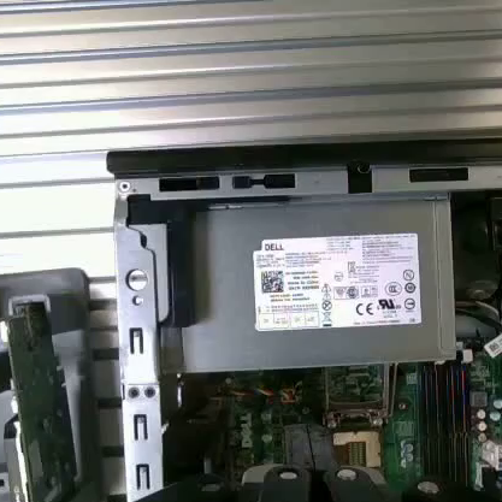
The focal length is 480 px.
Query: Determine the physical width of the power supply @ (309, 302). Answer in inches. Round it.
Result: 3 in
Query: depth of the power supply @ (309, 302)
Answer in inches. Round it.
Result: 9 in
Query: What size is the power supply @ (309, 302) along its longest edge (inches)? Round it.
Result: 5 in
